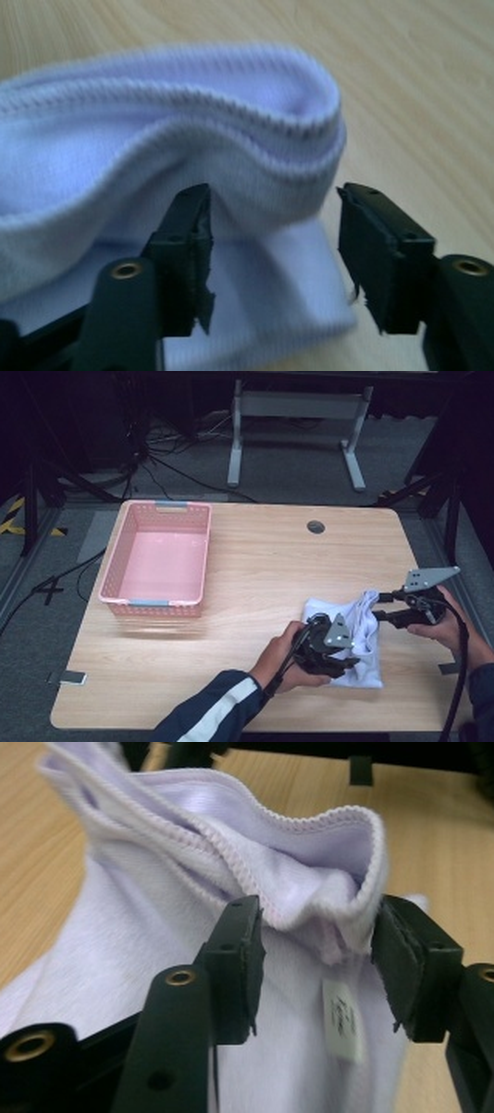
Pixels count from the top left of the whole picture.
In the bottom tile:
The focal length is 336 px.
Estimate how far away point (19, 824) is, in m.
0.281
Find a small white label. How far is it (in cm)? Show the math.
Position in the image: (342, 1019)
Edges: (341, 982), (346, 1061)
Apparent size = √((346 − 341)² + (1061 − 982)²) = 79 px
Actual size ≈ 3.8 cm
Depth = focal length × actual size / apparent size = 336 × 3.8 / 79 = 16.2 cm
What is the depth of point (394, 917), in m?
0.093
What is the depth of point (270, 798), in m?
0.301
